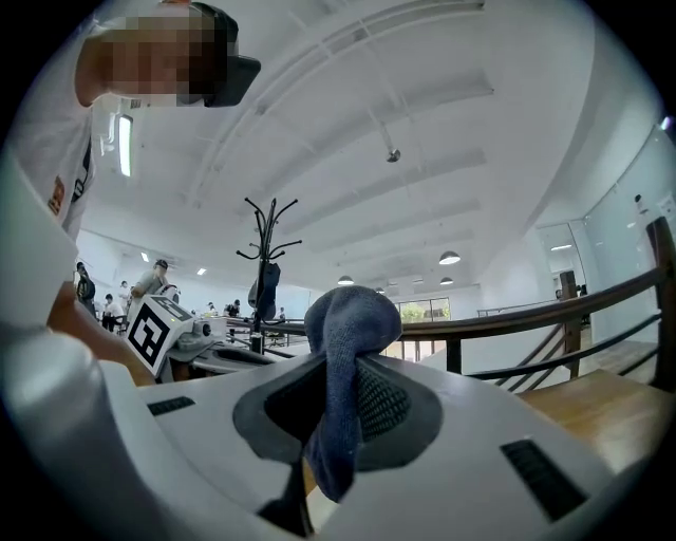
(1) Estimate the distance between the camera and the spot at x=381, y=174.
Solution: 10.8 feet
(2) please estimate depth for the dark blue cloth near x=348, y=337
Solution: 0.3 feet
(3) I need to know which of the spot at x=218, y=209 and the coat stand near x=266, y=259 is farther from the camera.
Solution: The spot at x=218, y=209
(4) So how far away from us is the spot at x=374, y=206 in this picture?
Solution: 13.8 feet
(5) Checking: how far is the dark blue cloth near x=348, y=337 from the coat stand near x=266, y=259?
Solution: 2.9 feet
(6) Compare the depth of the spot at x=214, y=204 and the spot at x=350, y=356. Which is farther?
Solution: The spot at x=214, y=204
